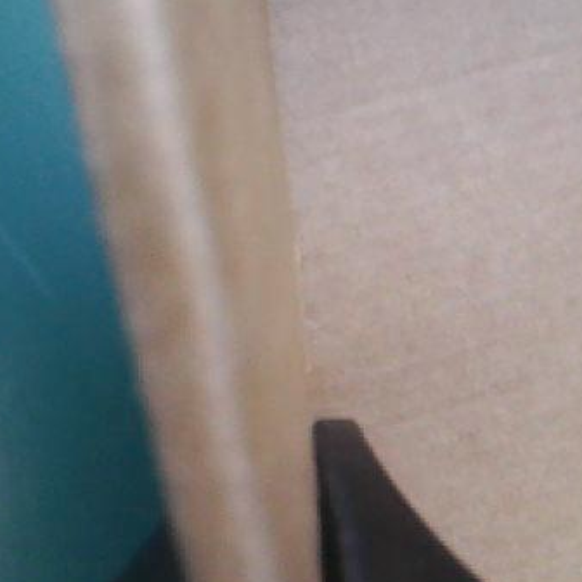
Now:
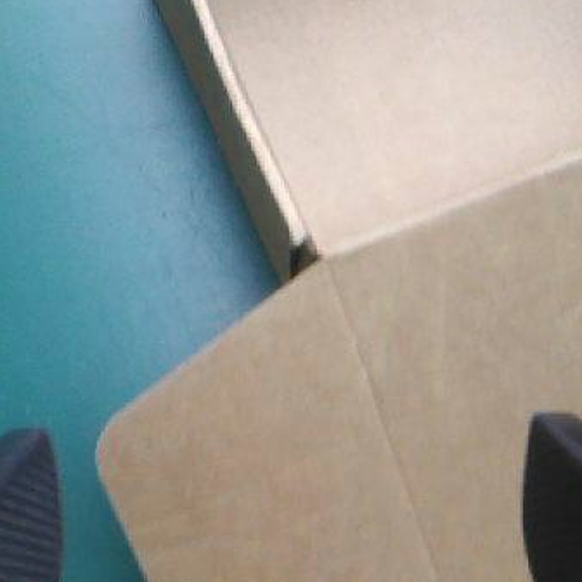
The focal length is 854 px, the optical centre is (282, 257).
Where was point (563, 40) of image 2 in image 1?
out of view
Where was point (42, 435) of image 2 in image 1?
on the gripper
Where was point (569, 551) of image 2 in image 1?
on the gripper
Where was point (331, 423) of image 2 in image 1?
out of view
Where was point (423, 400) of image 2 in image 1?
out of view
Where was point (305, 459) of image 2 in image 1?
out of view
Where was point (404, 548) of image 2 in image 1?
out of view
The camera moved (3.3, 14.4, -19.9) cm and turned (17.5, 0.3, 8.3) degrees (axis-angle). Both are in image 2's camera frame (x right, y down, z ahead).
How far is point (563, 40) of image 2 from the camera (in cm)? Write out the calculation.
Same point in image 1: out of view, so can't triangulate
Estimated depth ≈ 41.1 cm
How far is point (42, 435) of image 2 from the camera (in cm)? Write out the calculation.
Same point in image 1: it moves with the camera, so can't triangulate
Estimated depth ≈ 11.3 cm
